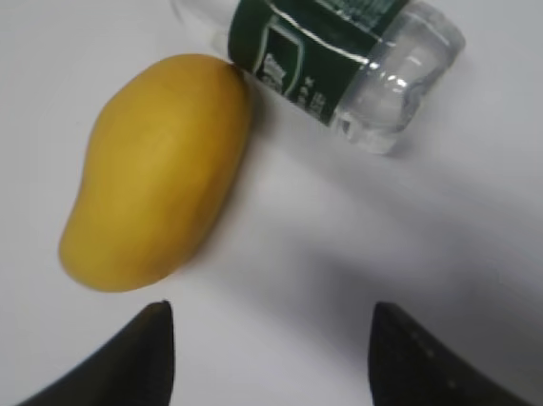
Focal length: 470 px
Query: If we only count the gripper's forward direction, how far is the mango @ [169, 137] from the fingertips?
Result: Ignoring sideways offset, the mango @ [169, 137] is ahead of the fingertips along the gripper's axis by 8.7 cm.
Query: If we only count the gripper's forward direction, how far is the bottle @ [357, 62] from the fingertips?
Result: Ignoring sideways offset, the bottle @ [357, 62] is ahead of the fingertips along the gripper's axis by 7.9 cm.
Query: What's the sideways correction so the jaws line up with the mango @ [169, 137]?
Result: Measured sideways from the fingers, the position of the mango @ [169, 137] is 4.0 cm to the left.
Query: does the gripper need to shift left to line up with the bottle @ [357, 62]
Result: No.
